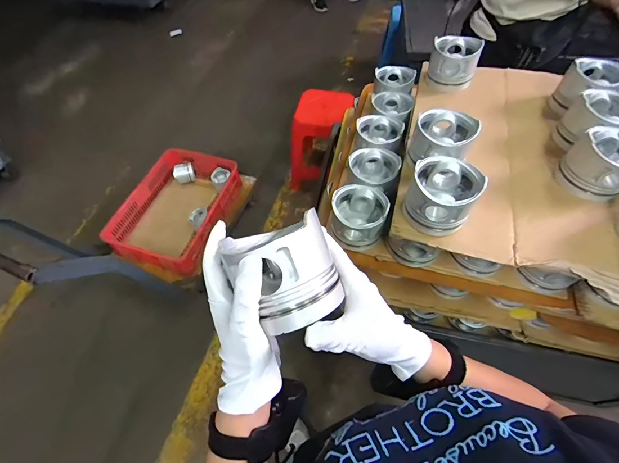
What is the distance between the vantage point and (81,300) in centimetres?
169.4

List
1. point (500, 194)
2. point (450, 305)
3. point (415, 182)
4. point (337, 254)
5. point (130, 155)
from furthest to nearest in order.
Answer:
point (130, 155) > point (450, 305) > point (500, 194) > point (415, 182) > point (337, 254)

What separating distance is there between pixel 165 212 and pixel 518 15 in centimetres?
158.4

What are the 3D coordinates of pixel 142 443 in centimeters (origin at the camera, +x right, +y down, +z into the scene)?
(-90.8, 115.2, 175.1)

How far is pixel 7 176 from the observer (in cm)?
192.8

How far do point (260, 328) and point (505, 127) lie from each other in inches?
25.00

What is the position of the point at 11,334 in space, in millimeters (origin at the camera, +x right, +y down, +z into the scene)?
(-1344, 466, 1456)

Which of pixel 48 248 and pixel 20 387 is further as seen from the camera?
pixel 20 387

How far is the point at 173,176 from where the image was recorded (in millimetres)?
1670

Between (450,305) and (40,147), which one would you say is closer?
(450,305)

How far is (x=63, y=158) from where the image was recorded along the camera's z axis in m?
2.243

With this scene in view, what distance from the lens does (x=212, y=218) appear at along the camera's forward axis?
1.487 metres

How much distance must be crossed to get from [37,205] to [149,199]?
1.126 m

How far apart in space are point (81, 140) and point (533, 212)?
270.8 centimetres

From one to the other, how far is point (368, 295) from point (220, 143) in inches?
100.38

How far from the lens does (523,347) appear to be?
2.487ft

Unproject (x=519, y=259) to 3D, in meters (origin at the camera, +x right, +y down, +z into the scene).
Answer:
(0.328, 0.045, 0.506)

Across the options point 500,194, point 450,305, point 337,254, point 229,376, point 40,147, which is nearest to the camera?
point 229,376

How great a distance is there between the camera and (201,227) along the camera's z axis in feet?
4.891

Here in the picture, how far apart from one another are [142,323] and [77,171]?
1257mm

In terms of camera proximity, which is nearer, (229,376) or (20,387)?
(229,376)

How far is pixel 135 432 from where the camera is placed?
1.764 metres

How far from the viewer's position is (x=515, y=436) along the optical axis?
0.787ft
